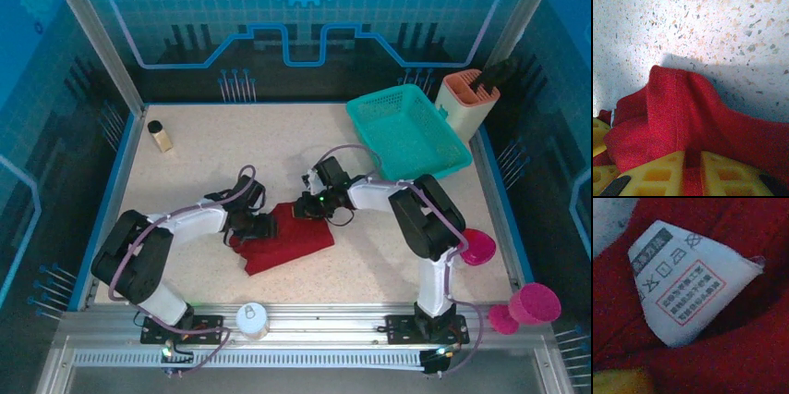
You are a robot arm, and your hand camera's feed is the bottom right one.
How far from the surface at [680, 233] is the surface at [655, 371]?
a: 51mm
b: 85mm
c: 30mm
c
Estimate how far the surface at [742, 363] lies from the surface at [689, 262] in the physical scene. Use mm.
25mm
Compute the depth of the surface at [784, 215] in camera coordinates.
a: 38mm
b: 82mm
b
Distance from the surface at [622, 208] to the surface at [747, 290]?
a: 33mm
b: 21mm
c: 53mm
a
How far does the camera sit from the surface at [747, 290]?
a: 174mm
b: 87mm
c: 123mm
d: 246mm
b
